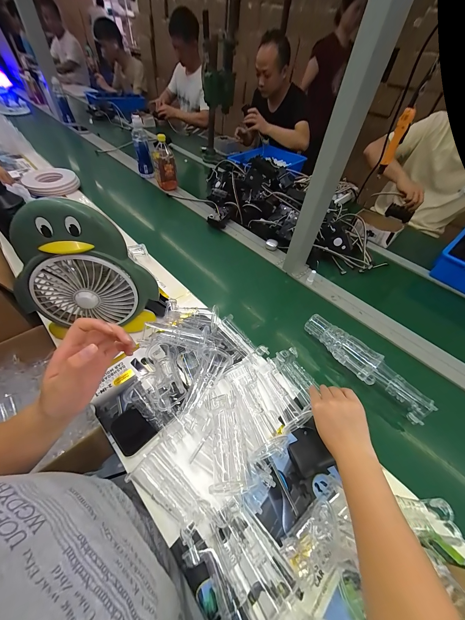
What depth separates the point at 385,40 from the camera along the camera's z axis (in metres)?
0.37

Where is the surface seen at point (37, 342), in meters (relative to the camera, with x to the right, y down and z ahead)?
(-0.596, 0.099, 0.695)

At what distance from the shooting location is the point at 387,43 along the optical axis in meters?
0.38

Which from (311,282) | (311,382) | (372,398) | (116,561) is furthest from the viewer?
(311,282)

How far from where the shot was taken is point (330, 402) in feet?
1.21

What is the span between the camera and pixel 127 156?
4.513 feet

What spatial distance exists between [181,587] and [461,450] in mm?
849

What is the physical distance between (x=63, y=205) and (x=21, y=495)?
38.3 centimetres

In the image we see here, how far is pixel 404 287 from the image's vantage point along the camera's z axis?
91.6 centimetres

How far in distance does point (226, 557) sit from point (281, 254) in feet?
2.58

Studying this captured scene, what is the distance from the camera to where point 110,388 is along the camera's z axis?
472mm

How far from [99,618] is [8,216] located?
2.469 feet

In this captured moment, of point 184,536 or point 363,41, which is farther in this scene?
point 363,41

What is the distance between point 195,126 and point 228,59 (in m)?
0.86

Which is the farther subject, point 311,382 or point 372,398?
point 372,398

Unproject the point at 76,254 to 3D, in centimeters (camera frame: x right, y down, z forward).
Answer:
(-27.7, -9.8, 40.3)

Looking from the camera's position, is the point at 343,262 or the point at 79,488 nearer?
the point at 79,488

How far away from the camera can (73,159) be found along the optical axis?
1.68 m

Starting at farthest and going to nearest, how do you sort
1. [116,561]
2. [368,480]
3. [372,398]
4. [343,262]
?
[343,262] → [372,398] → [368,480] → [116,561]

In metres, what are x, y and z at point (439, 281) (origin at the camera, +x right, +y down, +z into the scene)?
(0.744, -0.102, 0.817)

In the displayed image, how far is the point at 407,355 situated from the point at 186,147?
1.84 metres

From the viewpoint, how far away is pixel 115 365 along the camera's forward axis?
501 millimetres

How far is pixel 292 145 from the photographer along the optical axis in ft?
4.18
